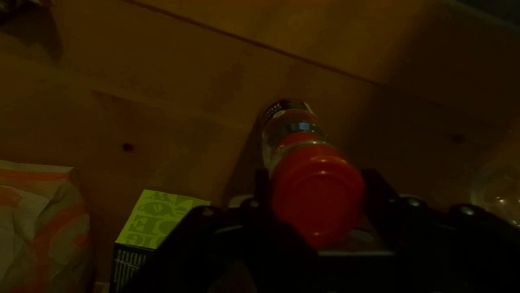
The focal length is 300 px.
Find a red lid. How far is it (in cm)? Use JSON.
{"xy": [318, 184], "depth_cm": 14.8}
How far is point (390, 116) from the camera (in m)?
0.291
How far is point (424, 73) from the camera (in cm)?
27.6
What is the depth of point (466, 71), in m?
0.278
